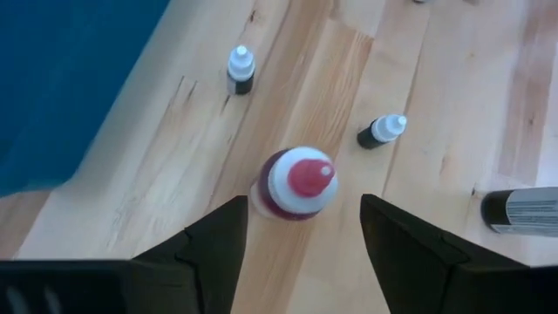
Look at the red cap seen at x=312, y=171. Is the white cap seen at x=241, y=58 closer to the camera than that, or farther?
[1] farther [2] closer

[1] farther

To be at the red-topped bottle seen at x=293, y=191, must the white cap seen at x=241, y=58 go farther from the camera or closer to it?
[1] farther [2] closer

[2] closer

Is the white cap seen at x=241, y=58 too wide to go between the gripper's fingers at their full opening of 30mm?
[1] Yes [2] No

[2] No

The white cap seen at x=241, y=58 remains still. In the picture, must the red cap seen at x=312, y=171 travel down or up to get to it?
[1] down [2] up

[2] up

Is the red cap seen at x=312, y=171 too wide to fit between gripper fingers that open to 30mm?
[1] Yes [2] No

[2] No

